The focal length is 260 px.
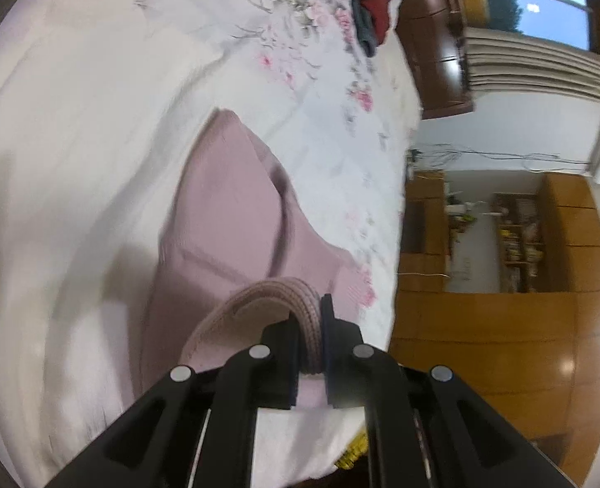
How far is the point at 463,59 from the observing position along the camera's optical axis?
3.481 ft

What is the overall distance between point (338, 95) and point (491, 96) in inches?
64.70

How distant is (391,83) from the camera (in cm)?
100.1

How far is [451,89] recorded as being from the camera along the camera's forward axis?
1292mm

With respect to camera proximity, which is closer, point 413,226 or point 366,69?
point 366,69

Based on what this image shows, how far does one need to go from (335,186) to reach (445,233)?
1.761 metres

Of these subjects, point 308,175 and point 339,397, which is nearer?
point 339,397

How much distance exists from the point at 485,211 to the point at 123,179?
2.769 meters

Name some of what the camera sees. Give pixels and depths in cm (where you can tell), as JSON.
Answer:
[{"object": "pink knit sweater", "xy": [234, 226], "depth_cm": 26.2}, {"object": "wooden cabinet", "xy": [516, 234], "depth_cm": 184.0}, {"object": "floral bedspread", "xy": [102, 93]}]

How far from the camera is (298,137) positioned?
387 mm

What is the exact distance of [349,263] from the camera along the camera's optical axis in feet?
1.759

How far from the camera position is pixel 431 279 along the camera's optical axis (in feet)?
5.668

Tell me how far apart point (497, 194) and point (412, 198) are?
1092 millimetres

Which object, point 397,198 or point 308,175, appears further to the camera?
point 397,198

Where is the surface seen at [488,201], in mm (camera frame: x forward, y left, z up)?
(2097, -1967, 436)

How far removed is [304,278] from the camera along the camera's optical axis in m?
0.387

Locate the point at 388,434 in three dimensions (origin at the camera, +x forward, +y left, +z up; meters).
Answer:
(0.043, -0.019, -0.043)

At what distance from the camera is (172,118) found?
18.1 cm
